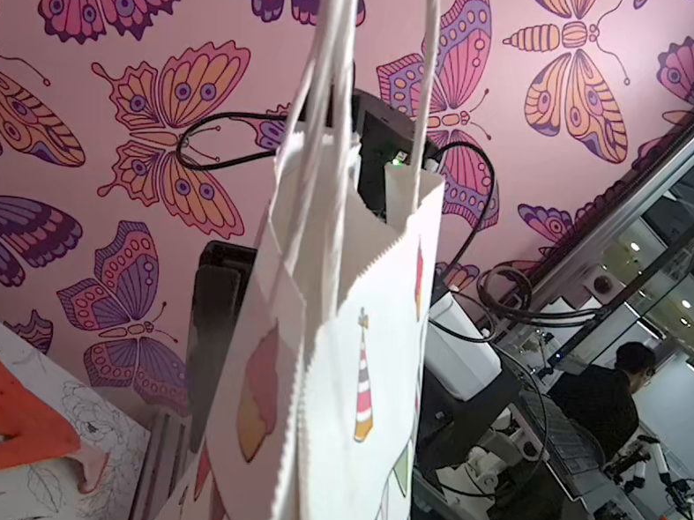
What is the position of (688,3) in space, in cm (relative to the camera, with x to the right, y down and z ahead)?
(41.1, -29.3, 75.1)

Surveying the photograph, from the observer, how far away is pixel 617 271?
84.6cm

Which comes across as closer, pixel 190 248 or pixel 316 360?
pixel 316 360

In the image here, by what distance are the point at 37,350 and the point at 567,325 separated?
0.72 metres

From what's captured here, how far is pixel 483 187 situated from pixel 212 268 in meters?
0.59

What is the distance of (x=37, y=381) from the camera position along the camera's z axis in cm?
71.2

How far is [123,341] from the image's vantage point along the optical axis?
81.0cm

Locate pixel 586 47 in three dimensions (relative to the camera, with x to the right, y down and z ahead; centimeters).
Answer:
(29.3, -24.7, 75.5)

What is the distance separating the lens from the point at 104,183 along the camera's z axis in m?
0.73

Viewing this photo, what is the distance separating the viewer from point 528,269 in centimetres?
84.9

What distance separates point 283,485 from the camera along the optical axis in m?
0.08

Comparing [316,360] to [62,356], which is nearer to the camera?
[316,360]

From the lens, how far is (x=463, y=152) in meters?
0.78

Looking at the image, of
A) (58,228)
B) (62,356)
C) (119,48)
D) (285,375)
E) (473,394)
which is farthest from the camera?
(62,356)

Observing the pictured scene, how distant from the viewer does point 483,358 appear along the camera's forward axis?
0.56 m

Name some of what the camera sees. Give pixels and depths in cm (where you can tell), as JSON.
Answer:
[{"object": "orange glove", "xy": [6, 409], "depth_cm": 63.2}, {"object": "paper bag", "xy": [344, 389]}]

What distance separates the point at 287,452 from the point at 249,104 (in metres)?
0.68

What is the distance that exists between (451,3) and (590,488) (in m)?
0.62
